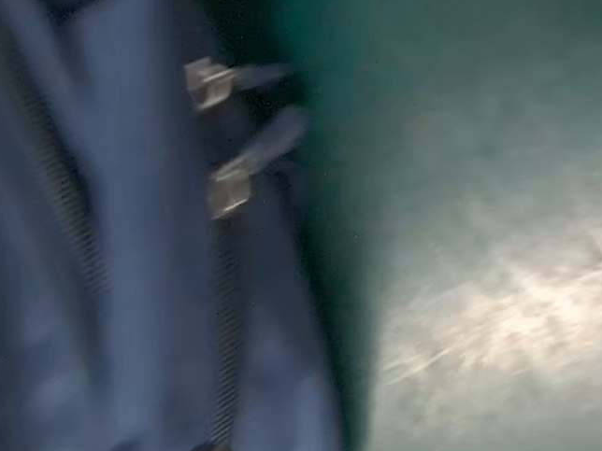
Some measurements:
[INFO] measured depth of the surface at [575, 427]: 212 millimetres.
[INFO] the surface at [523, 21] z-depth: 170 millimetres.
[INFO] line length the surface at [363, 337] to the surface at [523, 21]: 123 millimetres.
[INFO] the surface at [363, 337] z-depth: 241 millimetres.
